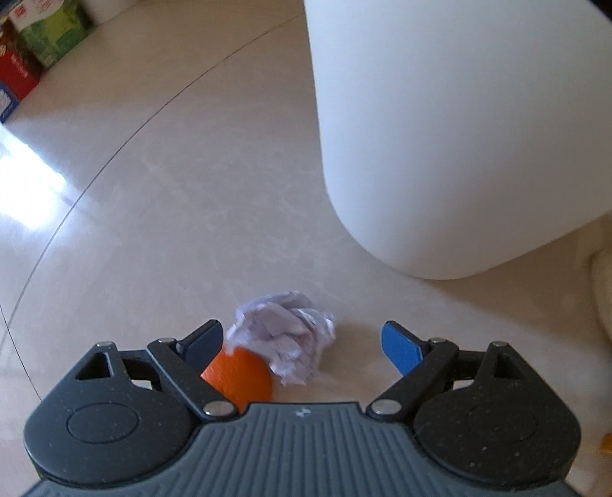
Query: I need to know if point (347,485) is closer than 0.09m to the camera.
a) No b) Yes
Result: b) Yes
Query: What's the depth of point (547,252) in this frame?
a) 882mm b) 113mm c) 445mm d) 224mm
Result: d) 224mm
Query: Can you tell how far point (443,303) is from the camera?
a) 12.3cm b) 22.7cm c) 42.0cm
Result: b) 22.7cm
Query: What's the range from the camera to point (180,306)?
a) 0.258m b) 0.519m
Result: a) 0.258m
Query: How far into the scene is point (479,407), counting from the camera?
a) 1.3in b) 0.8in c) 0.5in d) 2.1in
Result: d) 2.1in
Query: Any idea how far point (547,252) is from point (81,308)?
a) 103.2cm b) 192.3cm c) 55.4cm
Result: c) 55.4cm
